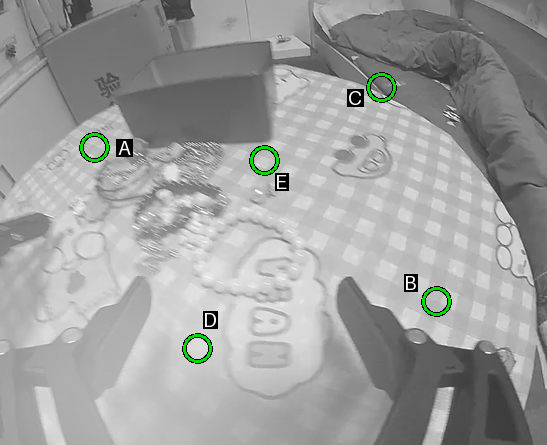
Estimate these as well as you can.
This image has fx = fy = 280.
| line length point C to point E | 90.6 cm |
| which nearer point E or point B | point B |
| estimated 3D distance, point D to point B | 14.5 cm |
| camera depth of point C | 89.4 cm |
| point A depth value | 27.3 cm |
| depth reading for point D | 14.1 cm |
